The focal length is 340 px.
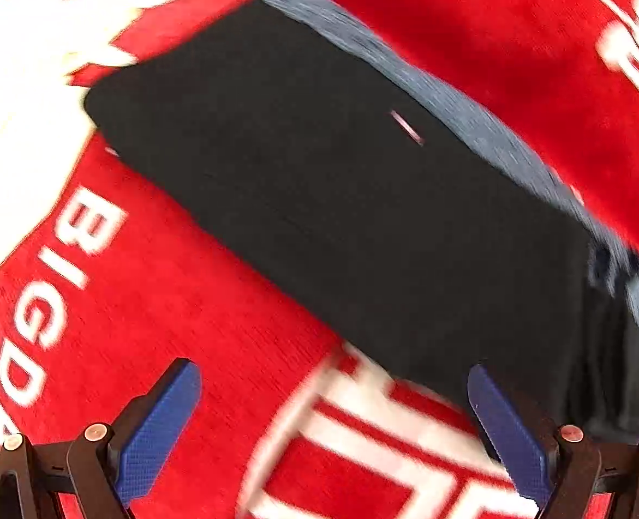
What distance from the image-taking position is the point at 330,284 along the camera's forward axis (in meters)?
0.154

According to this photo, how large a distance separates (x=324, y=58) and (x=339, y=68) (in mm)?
11

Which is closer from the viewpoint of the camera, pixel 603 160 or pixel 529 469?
pixel 529 469

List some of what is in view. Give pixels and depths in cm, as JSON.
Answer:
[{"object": "pants", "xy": [331, 199], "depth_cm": 16.5}]

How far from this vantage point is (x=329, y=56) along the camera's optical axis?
184 millimetres

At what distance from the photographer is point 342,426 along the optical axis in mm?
174

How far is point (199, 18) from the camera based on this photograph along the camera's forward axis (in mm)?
191

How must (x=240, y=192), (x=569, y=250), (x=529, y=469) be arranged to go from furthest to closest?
(x=569, y=250), (x=240, y=192), (x=529, y=469)

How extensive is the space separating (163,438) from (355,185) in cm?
14.3

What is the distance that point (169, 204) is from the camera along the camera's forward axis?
166 mm

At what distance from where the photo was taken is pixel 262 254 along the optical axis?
5.86 inches

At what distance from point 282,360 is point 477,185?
6.32 inches

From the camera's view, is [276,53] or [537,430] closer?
[537,430]

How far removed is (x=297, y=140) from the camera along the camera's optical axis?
168 millimetres

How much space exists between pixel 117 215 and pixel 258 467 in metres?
0.158

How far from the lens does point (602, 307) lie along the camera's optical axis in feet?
0.626

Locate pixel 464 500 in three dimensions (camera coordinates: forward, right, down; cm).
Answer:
(16.2, 9.3, 15.9)

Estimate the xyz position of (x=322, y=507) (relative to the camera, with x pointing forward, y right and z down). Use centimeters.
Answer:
(15.9, 0.0, 14.7)
